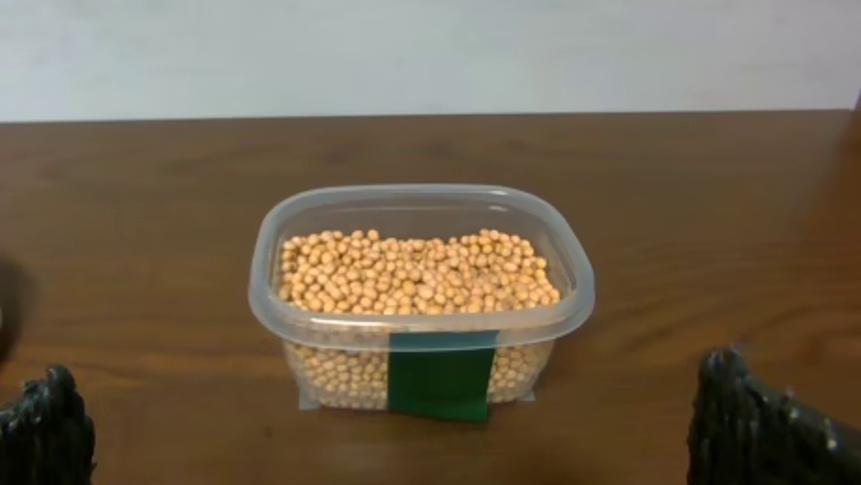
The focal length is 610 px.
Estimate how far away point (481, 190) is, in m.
0.344
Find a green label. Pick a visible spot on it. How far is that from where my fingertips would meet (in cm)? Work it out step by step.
Where the fingertips would meet: pixel (374, 435), depth ≈ 9.5 cm
Green label: pixel (438, 384), depth ≈ 27.4 cm
Ahead = object depth − fingertip depth = 27.4 − 9.5 = 17.9 cm
Right of the fingertips ≈ 2.9 cm
Down from the fingertips ≈ 4.3 cm
Straight-line distance = √(ahead² + right² + down²) = √(17.9² + 2.9² + 4.3²) = 18.6 cm
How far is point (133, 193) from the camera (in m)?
0.484
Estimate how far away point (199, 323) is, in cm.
35.6
